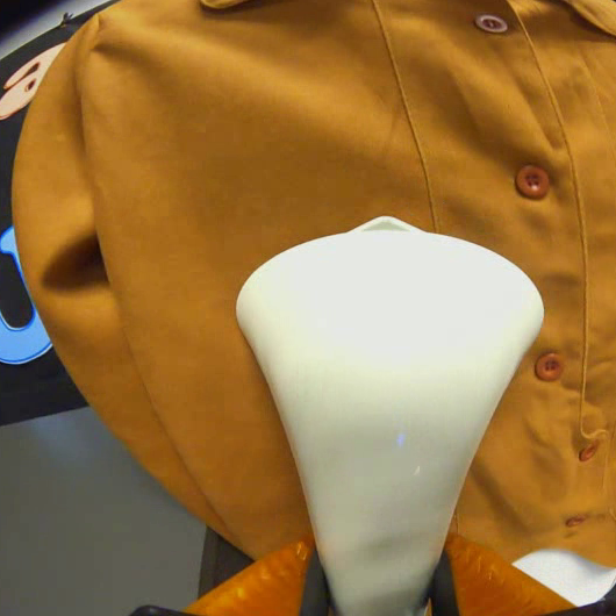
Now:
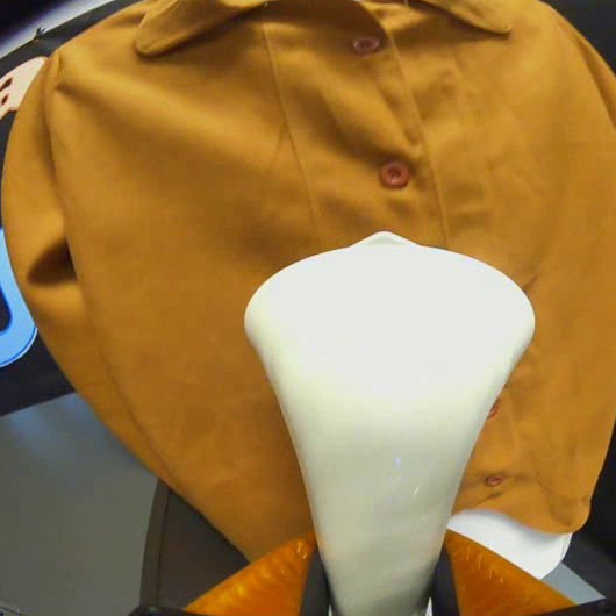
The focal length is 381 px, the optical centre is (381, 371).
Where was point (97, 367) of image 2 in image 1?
[138, 394]
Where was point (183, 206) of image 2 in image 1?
[262, 195]
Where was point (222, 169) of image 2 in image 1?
[318, 150]
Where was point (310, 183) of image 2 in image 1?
[433, 180]
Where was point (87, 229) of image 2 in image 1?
[126, 212]
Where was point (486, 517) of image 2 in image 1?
[555, 555]
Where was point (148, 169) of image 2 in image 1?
[215, 143]
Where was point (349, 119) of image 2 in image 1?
[480, 106]
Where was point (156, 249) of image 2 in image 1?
[223, 249]
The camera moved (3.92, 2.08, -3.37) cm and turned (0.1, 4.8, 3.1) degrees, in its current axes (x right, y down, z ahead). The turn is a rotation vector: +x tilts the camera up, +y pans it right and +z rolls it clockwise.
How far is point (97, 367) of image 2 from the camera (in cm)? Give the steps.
Same point in image 1: (138, 394)
Lens distortion: too large to triangulate
Estimated depth ≈ 17.4 cm
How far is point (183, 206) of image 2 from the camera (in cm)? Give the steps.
Same point in image 1: (262, 195)
Lens distortion: too large to triangulate
Estimated depth ≈ 15.3 cm
